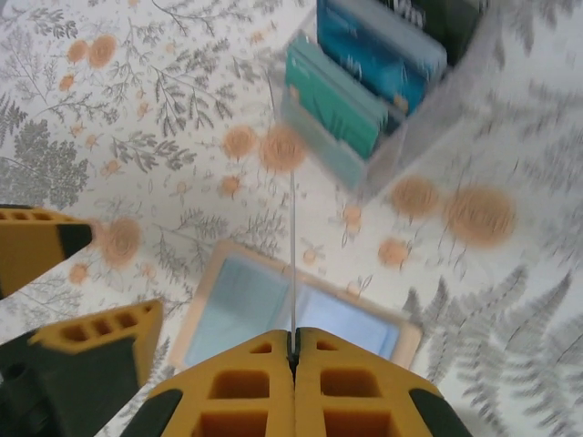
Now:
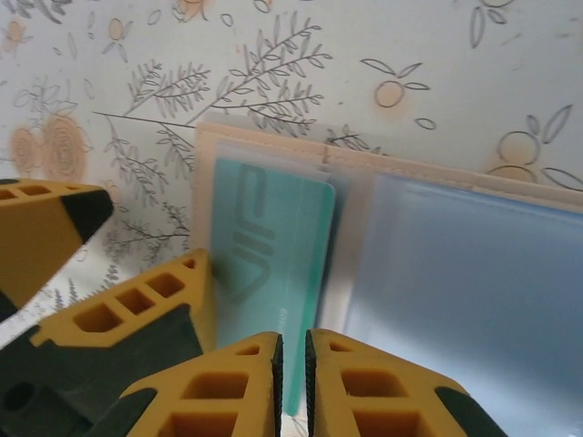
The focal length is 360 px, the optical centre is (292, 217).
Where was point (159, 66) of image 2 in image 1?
[202, 212]
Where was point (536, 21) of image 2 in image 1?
[362, 242]
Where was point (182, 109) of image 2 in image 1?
[209, 236]
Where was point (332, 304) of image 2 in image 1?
hidden
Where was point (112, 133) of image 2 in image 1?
[161, 238]
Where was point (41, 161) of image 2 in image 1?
[102, 242]
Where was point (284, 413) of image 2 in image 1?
hidden
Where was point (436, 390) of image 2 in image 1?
on the gripper
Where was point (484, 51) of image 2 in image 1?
[345, 248]
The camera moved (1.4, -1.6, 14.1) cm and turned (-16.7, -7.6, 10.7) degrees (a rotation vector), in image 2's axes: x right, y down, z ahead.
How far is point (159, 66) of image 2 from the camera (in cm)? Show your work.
In image 1: (202, 212)
Lens distortion: small
Corrected for the turn = (202, 212) rotated by (16.7, 7.6, -10.7) degrees = (240, 119)
Shift in x = 240 - 159 = 81 px
Pixels from centre = 240 - 292 = -52 px
Depth = (focal length × move right - pixels from centre × move ahead) / shift = (360 × 1.4 - (-52) × 14.1) / 81 = (504 - (-733.2)) / 81 = 1237.2 / 81 = 15.3 cm
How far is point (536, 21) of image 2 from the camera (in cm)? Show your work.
In image 1: (362, 242)
Lens distortion: small
Corrected for the turn = (362, 242) rotated by (16.7, 7.6, -10.7) degrees = (410, 116)
Shift in x = 410 - 536 = -126 px
Pixels from centre = 410 - 292 = 118 px
Depth = (focal length × move right - pixels from centre × move ahead) / shift = (360 × 1.4 - 118 × 14.1) / (-126) = (504 - 1663.8) / (-126) = -1159.8 / (-126) = 9.2 cm
